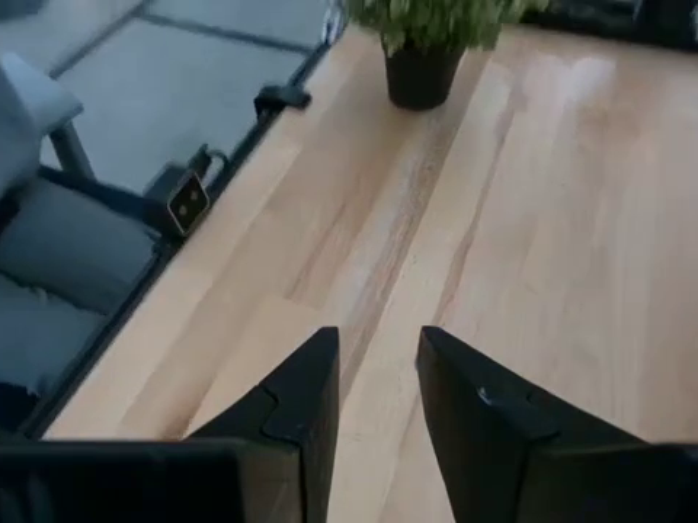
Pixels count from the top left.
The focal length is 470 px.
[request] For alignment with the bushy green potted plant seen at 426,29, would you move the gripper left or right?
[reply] right
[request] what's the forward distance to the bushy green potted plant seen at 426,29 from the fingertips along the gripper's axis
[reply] roughly 0.341 m
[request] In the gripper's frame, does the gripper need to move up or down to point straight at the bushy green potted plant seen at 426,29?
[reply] up
